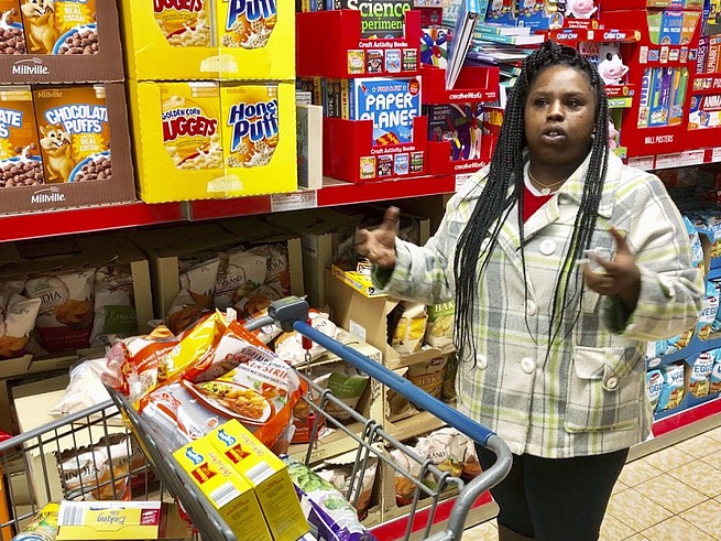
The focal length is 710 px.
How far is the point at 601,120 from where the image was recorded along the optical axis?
4.87 ft

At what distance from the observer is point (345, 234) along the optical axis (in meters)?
2.41

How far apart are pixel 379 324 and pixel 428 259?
0.67 meters

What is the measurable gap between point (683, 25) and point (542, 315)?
5.52 ft

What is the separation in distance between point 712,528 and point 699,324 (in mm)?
925

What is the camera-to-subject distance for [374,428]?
125 centimetres

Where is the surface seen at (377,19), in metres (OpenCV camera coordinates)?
(0.04, -0.67, 1.92)

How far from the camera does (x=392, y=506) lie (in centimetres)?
238

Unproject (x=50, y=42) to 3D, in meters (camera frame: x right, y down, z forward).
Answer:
(-0.63, -0.47, 1.48)

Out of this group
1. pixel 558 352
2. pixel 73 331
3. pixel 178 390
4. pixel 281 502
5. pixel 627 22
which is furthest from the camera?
pixel 627 22

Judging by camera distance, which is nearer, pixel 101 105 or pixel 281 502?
pixel 281 502

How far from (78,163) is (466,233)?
2.83 feet

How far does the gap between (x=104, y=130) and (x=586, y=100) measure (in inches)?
40.4

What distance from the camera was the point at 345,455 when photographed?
7.22 ft

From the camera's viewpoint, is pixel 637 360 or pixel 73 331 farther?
pixel 73 331

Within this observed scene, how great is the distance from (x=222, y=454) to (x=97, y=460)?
877 mm

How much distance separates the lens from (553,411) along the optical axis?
4.92ft

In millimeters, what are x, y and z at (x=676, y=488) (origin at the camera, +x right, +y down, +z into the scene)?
(1258, 868, 2804)

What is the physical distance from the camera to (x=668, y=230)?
54.2 inches

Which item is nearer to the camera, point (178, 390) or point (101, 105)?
point (178, 390)

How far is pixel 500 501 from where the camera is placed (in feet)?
5.84

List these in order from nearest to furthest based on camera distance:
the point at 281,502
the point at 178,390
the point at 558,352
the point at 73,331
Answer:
the point at 281,502
the point at 178,390
the point at 558,352
the point at 73,331

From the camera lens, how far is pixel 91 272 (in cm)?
204
